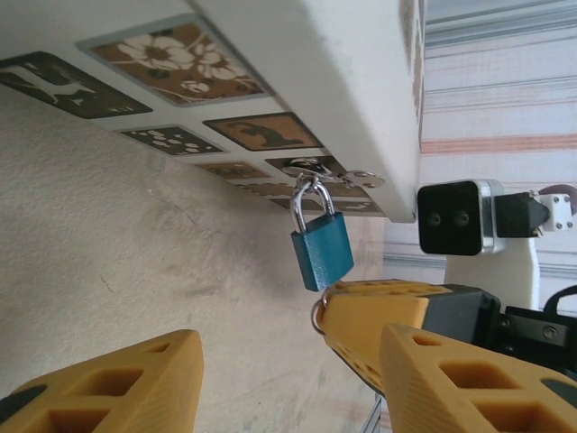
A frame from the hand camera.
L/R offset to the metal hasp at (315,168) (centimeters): right 1.0
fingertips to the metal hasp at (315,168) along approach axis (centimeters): 5.4
